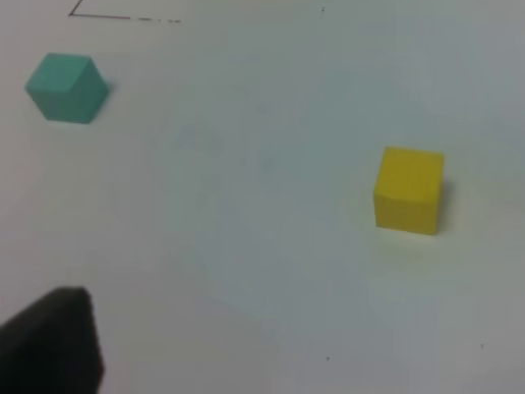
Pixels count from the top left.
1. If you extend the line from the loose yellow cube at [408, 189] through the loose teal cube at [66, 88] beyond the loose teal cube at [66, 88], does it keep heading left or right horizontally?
Left
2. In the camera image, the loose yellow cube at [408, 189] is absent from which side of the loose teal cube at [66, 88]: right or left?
Left
